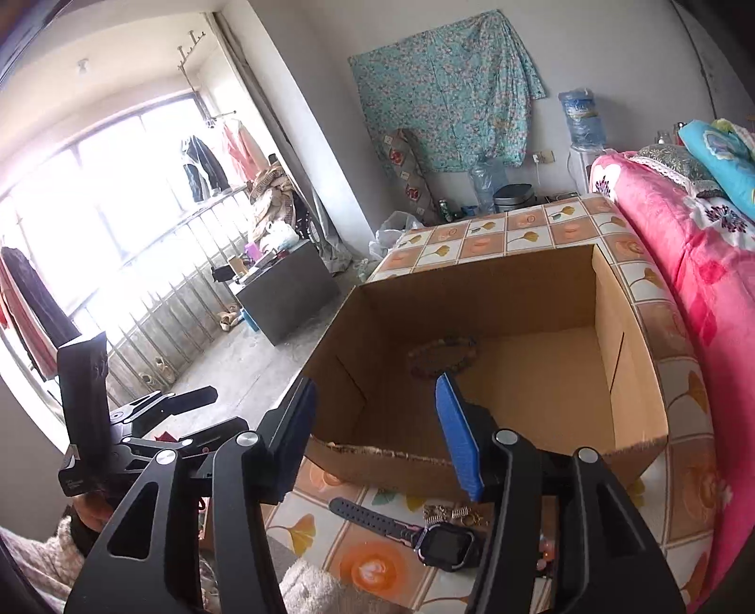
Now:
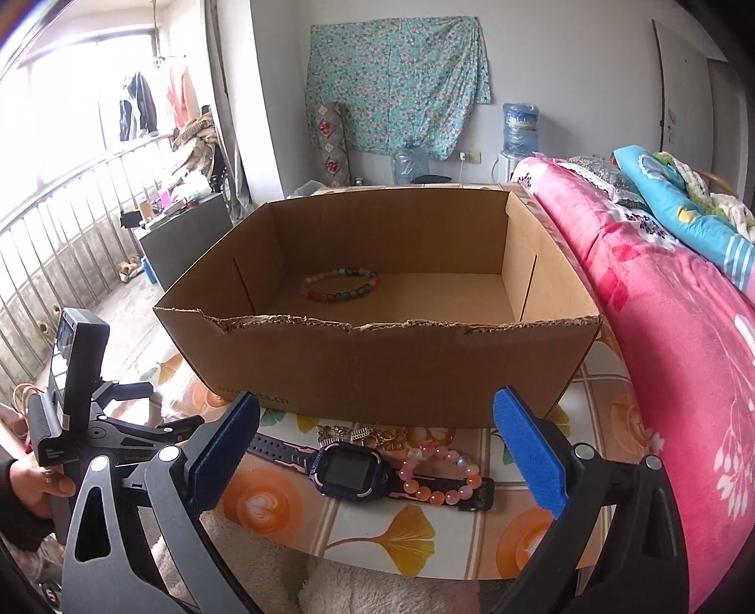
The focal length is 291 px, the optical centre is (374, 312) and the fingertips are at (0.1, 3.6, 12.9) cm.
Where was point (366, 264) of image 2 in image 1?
[464, 333]
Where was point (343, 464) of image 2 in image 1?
[443, 542]
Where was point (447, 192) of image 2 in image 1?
[531, 257]
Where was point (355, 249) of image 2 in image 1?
[450, 319]
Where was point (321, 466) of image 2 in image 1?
[424, 543]
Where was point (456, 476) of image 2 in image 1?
[536, 550]
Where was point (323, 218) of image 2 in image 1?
[414, 296]
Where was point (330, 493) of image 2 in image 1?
[430, 564]
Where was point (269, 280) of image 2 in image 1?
[373, 360]
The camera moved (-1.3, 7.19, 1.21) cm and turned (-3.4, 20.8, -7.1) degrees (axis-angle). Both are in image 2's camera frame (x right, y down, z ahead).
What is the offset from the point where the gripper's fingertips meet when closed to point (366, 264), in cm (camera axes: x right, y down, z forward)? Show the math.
In image 1: (464, 333)
Lens distortion: small
Without the rotation = (464, 333) rotated by (3.4, -20.8, 7.1) degrees = (354, 319)
Shift in y = 319 - 264 = 55 px
Pixels from centre = 319 - 312 = 7 px
Depth = (focal length * move down - pixels from centre * move ahead) / shift = (291 * 7.19 - 7 * 1.21) / 55 = (2092.29 - 8.47) / 55 = 2083.82 / 55 = 37.9 cm
Right of the camera = (x - centre x) * depth / focal length = (366 - 374) * 37.9 / 291 = -1.0 cm
Down from the camera = (y - centre y) * depth / focal length = (264 - 312) * 37.9 / 291 = -6.3 cm
From the fingertips = (right, down, depth) - fingertips = (-1.0, -6.3, 37.9) - (0.1, 3.6, 12.9) = (-1.1, -9.9, 25.0) cm
Between the fingers? no
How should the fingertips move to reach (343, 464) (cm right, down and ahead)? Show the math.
In image 1: (443, 542)
Lens distortion: too large to triangulate
Depth ~ 17.7 cm
Right of the camera ~ -2.1 cm
Down from the camera ~ 10.3 cm
From the fingertips = (right, down, depth) - fingertips = (-2.1, 10.3, 17.7) - (0.1, 3.6, 12.9) = (-2.2, 6.7, 4.8) cm
Between the fingers? no
